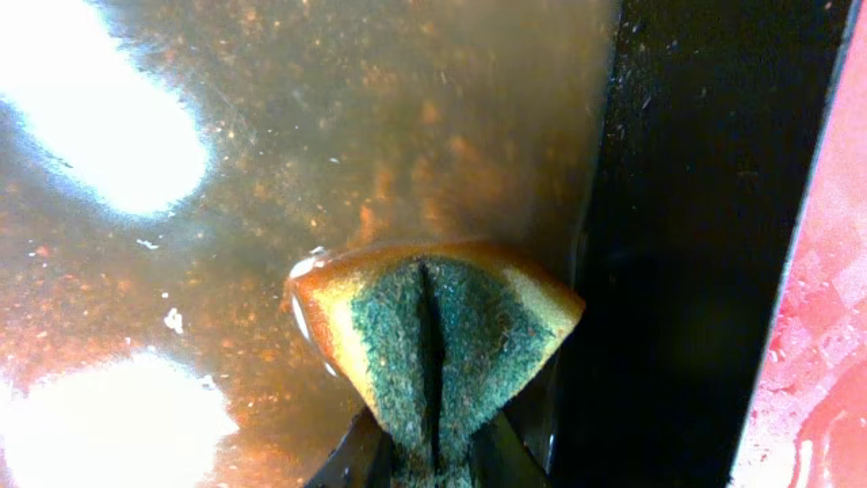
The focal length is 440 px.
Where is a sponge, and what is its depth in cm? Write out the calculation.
Location: (440, 320)
Edges: (305, 267), (506, 400)
Size in the image = sqrt((506 - 305)^2 + (400 - 267)^2) = 241 px
Real size: about 4.4 cm
Distance from the camera = focal length * real size / size in the image = 440 * 4.4 / 241 = 8.0 cm
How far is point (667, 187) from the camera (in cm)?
7.1
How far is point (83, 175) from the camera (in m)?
0.075
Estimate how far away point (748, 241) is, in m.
0.059
